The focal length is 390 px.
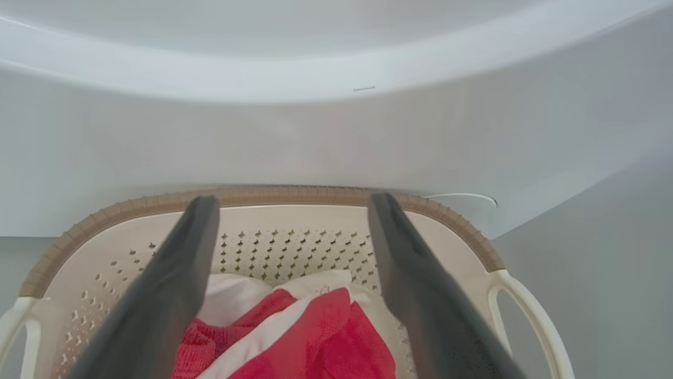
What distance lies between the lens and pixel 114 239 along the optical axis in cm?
24.1

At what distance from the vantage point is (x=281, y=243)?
1.022ft

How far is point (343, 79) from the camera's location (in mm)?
188

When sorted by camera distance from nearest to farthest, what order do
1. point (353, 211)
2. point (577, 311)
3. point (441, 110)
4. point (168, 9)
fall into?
1. point (168, 9)
2. point (441, 110)
3. point (353, 211)
4. point (577, 311)

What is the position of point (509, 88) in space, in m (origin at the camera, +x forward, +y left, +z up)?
(0.195, -0.084, 0.050)

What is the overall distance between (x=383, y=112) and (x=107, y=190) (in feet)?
0.611

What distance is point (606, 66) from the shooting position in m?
0.186

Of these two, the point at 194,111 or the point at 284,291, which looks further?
the point at 284,291

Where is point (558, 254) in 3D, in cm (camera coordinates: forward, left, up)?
(48.9, -25.4, -7.3)

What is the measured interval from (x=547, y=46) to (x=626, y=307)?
0.432 meters

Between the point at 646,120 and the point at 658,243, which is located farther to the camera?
the point at 658,243

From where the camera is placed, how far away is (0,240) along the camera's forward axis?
1.084ft

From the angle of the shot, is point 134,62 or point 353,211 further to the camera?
point 353,211

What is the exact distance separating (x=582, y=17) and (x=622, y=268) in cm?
44.5

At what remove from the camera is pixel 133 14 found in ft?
0.471

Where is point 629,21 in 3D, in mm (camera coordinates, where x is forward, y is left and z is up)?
(162, -119, 69)

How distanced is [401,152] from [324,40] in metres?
0.094

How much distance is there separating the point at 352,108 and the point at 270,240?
0.149 meters

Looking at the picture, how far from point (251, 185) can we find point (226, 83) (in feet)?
0.323

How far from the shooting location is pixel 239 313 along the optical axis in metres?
0.294

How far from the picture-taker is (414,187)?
0.292 m

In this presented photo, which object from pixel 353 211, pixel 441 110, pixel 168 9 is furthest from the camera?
pixel 353 211

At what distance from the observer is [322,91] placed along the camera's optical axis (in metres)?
0.189
